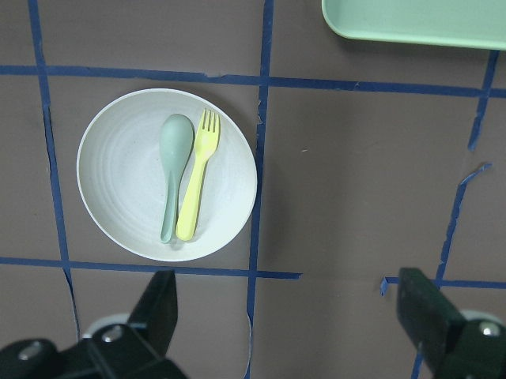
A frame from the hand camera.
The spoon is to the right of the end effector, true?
No
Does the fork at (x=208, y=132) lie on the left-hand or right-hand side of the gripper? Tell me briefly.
Looks like left.
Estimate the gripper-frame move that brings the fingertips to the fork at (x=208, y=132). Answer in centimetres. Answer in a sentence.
Shift 7.3 centimeters left, 4.8 centimeters up and 26.0 centimeters forward.
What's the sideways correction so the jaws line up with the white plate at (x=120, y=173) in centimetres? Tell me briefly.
17.7 centimeters left, roughly.
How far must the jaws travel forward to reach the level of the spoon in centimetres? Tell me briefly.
About 25.1 centimeters along the axis.
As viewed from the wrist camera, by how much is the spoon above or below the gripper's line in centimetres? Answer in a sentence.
Go 4.4 centimeters up.
